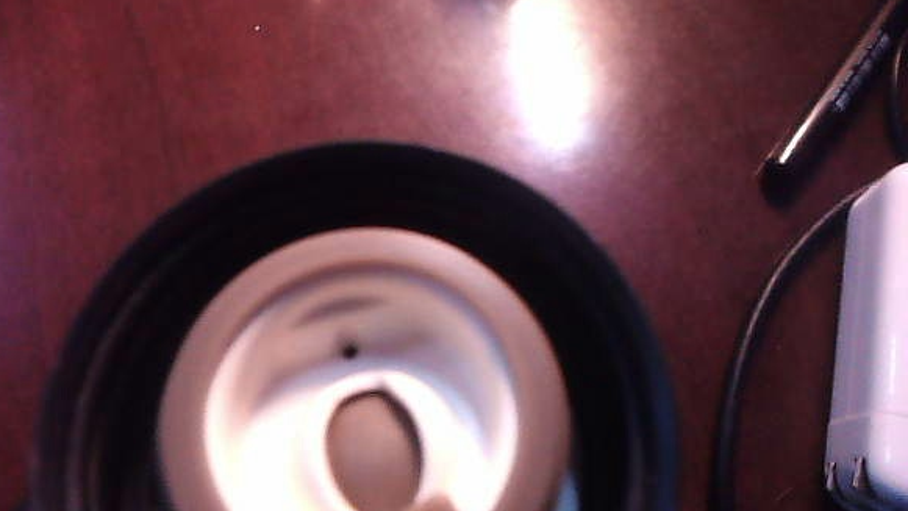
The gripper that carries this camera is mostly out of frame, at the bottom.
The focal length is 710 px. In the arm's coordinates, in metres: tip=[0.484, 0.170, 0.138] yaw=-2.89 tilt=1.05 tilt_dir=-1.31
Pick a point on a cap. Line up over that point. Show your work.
Cap: at (360, 402)
Spot straight below the gripper: (350, 486)
Offset right in the image ≈ 0.004 m
Offset up in the image ≈ 0.004 m
Image right, in the arm's axes = (cos(yaw), sin(yaw)) = (cos(-2.89), sin(-2.89)) = (-0.969, -0.249)
Image up, in the arm's axes = (-sin(yaw), cos(yaw)) = (0.249, -0.969)
Move = offset right × image right + offset up × image up = 0.004 × (-0.969, -0.249) + 0.004 × (0.249, -0.969) = (-0.003, -0.005) m
New position = tip + move = (0.484, 0.170) + (-0.003, -0.005) = (0.481, 0.165) m
Length of the move = √((-0.003)² + (-0.005)²) = 0.006 m
Already lined up (within 0.02 m)? 0.006 < 0.02, so yes
